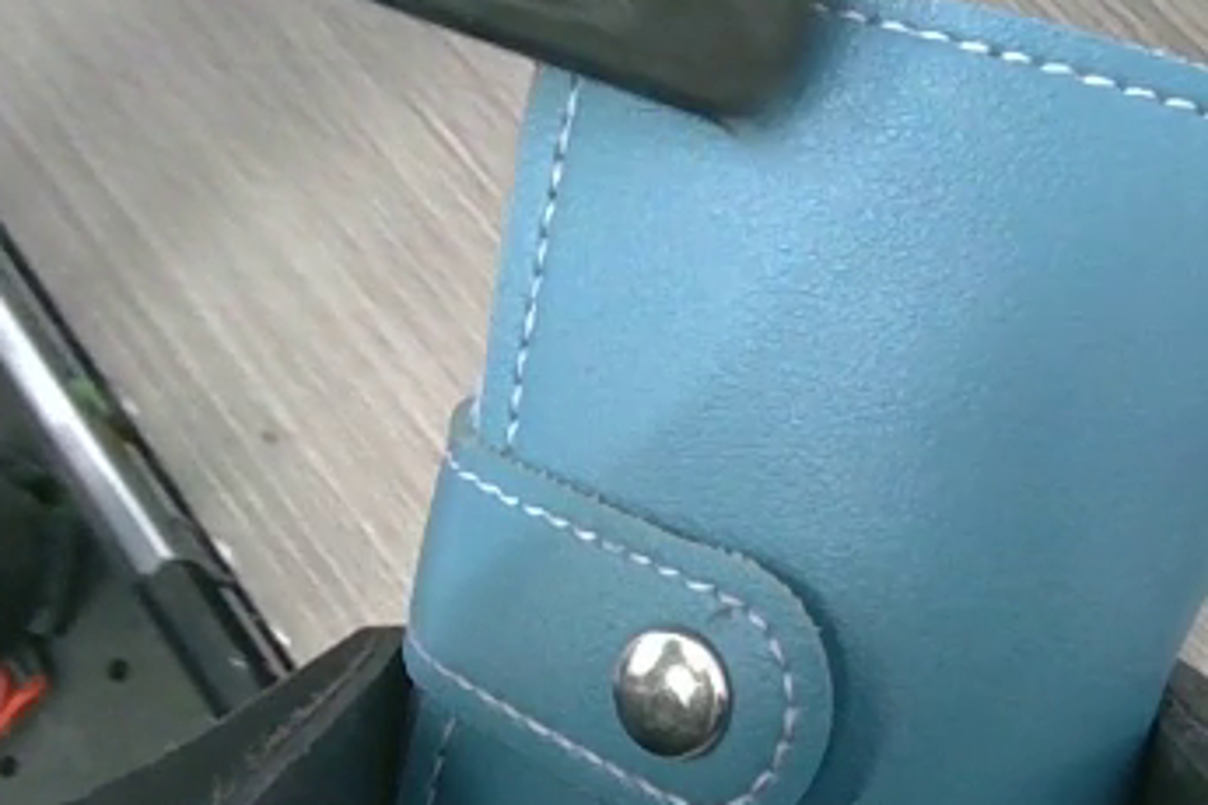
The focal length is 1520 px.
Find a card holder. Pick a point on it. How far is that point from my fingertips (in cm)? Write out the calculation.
Where the fingertips would meet: at (745, 668), depth: about 14.9 cm
Card holder: at (912, 316), depth: about 10.3 cm
Forward = object depth - fingertip depth = 10.3 - 14.9 = -4.6 cm
Right of the fingertips: about 1.2 cm
Down from the fingertips: about -2.9 cm
Straight-line distance = sqrt(forward^2 + right^2 + down^2) = sqrt((-4.6)^2 + 1.2^2 + (-2.9)^2) = 5.6 cm
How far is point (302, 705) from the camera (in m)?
0.120
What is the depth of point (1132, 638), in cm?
11.3
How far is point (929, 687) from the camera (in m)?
0.108
